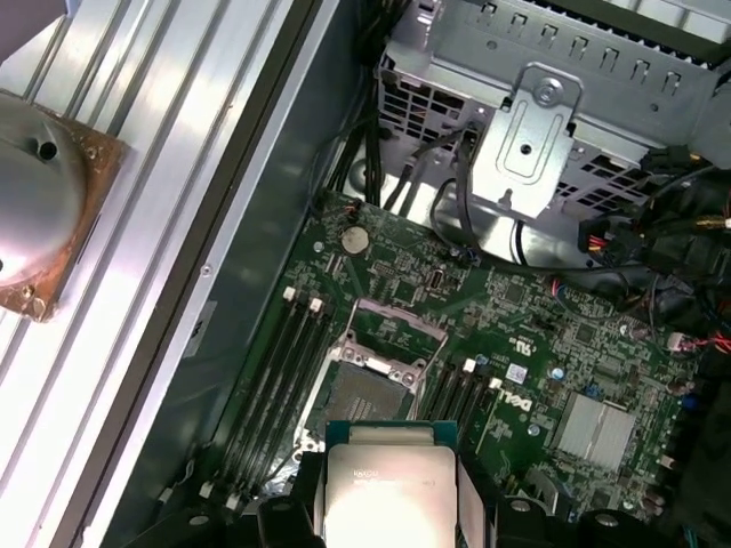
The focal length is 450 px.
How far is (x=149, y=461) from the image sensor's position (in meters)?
0.232

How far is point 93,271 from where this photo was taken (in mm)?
361

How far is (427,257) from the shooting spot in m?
0.335

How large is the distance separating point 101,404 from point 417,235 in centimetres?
28.0

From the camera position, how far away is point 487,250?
0.348 m

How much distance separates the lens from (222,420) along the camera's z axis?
328 mm

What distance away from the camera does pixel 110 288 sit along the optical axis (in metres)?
0.360

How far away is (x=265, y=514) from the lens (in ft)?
0.323

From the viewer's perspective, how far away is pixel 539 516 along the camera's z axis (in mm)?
101

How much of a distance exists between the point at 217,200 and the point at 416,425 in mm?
119

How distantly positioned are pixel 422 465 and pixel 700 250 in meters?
0.218

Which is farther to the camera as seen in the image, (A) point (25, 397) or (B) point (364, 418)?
(A) point (25, 397)

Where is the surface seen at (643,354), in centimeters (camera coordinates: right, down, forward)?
(20.1, 5.4, 32.4)

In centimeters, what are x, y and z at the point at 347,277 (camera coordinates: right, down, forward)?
(-1.3, -0.1, 33.5)

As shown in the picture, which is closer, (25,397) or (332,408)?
(332,408)

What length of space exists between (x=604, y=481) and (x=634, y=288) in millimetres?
140

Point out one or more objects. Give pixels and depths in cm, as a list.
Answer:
- cpu cover (388, 324): 33.1 cm

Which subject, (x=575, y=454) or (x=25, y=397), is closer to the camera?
(x=575, y=454)
